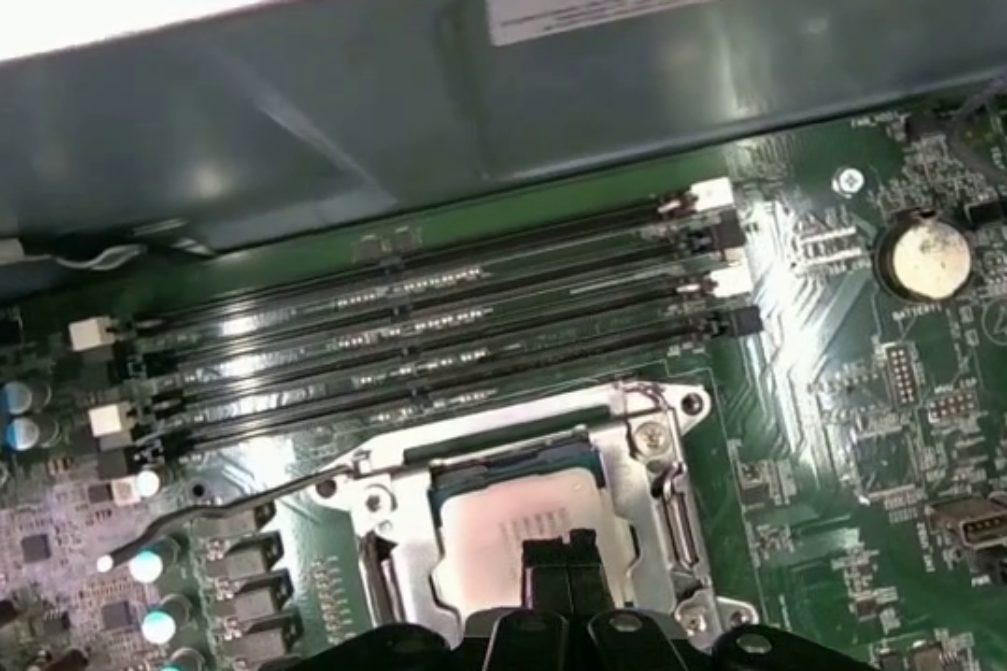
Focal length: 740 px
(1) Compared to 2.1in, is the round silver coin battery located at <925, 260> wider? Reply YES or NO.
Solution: NO.
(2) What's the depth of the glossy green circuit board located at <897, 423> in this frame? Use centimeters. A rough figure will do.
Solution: Maybe 19cm.
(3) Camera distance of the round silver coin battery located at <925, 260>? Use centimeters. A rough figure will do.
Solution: I'd estimate 18cm.
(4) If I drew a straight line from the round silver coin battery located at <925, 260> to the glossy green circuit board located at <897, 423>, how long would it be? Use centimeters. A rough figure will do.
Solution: Around 4cm, point to point.
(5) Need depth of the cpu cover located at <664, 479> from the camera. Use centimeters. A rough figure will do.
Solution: Estimated at 18cm.
